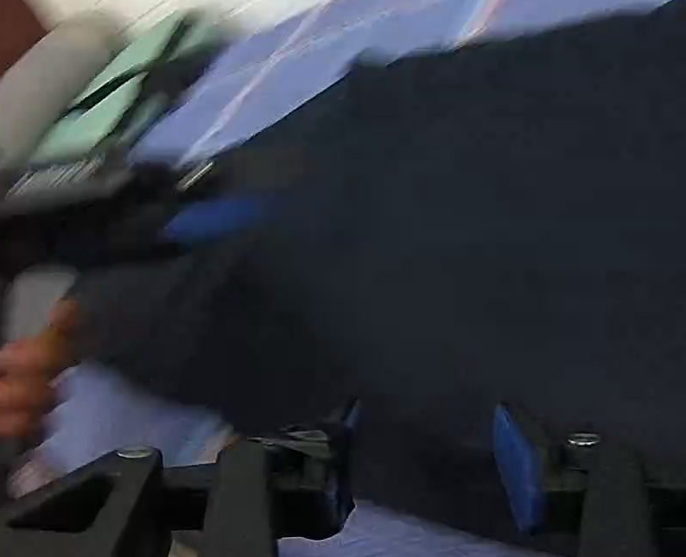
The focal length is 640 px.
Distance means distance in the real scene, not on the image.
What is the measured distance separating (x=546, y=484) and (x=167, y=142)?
676 millimetres

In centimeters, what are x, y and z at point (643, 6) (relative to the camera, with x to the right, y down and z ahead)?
(16.0, -14.9, 30.0)

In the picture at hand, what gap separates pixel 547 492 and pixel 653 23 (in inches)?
11.17

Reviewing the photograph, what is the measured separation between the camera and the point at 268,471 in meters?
0.087

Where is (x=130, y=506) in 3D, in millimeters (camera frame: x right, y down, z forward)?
(-27, 28, 74)

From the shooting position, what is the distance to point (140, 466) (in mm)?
85

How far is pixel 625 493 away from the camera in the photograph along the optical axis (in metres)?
0.073

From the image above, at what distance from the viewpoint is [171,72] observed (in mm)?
786

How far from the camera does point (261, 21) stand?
2.792ft

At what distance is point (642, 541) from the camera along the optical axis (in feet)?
0.205

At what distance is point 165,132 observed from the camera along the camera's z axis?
731 millimetres

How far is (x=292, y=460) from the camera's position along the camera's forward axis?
9.5 cm

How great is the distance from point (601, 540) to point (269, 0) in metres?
0.861

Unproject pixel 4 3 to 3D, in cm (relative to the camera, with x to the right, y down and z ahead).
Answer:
(-63.4, -48.4, 98.1)

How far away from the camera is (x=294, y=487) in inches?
3.51
